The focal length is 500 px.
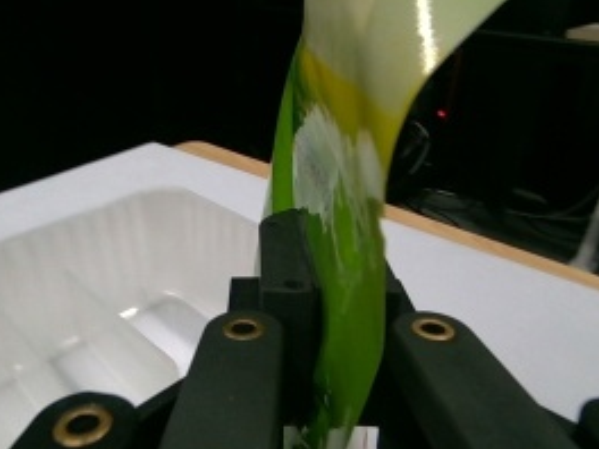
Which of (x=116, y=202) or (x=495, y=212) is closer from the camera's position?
(x=116, y=202)

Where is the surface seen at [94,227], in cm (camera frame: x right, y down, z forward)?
(-13.9, 0.2, 32.4)

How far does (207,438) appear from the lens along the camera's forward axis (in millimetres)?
52

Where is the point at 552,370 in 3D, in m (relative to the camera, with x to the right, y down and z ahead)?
(0.166, 0.096, 0.333)

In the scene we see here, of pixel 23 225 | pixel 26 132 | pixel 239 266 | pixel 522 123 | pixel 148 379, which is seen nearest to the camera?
pixel 148 379

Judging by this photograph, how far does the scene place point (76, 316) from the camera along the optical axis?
33.0 centimetres

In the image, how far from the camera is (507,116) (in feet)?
5.219

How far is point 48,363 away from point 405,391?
12.39 inches

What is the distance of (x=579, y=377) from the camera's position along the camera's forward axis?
1.078 ft

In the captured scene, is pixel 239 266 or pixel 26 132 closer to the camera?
pixel 239 266

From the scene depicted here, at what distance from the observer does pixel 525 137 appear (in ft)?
5.203

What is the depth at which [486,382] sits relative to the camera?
0.062 meters

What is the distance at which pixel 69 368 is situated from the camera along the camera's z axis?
1.036 feet

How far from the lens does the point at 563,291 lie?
1.344 ft

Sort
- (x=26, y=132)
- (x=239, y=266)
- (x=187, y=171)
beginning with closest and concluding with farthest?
(x=239, y=266), (x=187, y=171), (x=26, y=132)

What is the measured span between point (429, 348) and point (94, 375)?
29.7 cm

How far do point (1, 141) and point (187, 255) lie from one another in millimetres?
1027

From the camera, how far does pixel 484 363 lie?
0.066 m

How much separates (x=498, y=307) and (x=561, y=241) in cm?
153.8

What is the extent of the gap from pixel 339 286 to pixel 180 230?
0.296m

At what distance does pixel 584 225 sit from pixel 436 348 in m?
1.929

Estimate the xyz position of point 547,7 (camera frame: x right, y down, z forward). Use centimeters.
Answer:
(74.5, -65.2, 154.1)

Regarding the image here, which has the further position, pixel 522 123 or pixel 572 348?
pixel 522 123
